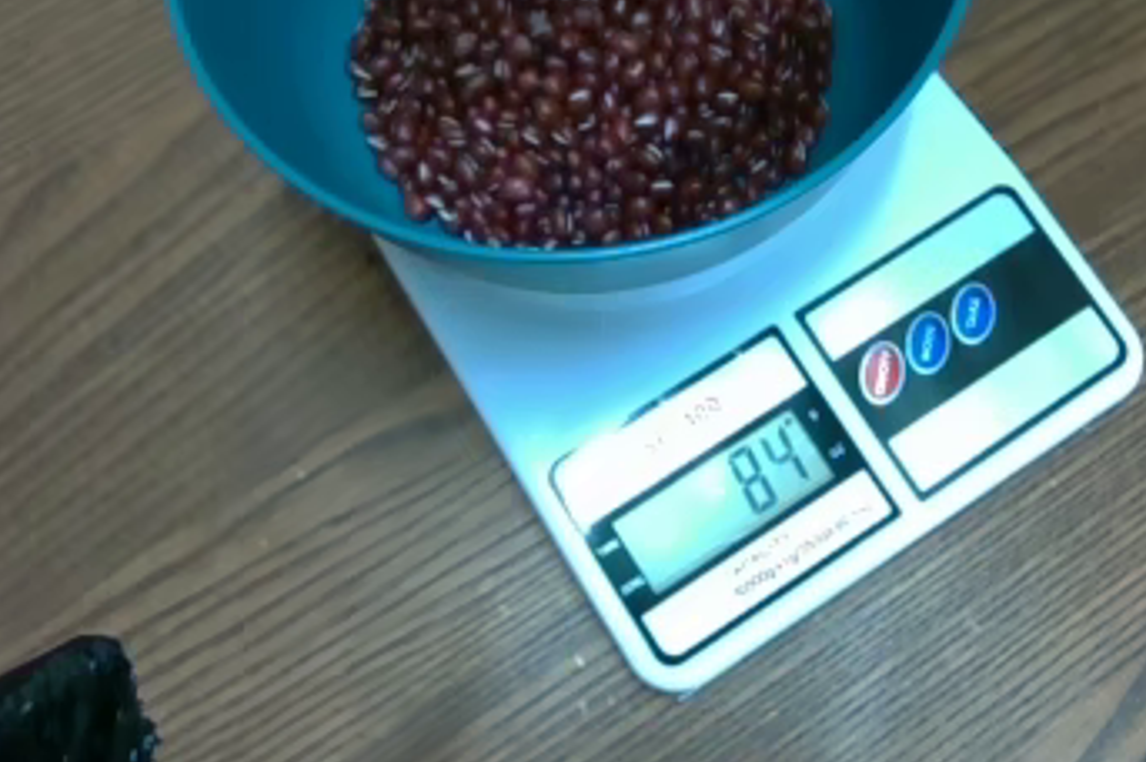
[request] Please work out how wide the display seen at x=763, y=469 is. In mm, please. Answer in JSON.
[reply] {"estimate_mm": 20}
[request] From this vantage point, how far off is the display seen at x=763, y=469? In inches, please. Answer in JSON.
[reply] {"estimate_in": 10.4}
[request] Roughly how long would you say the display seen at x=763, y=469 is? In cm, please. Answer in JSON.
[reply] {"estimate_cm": 5.1}
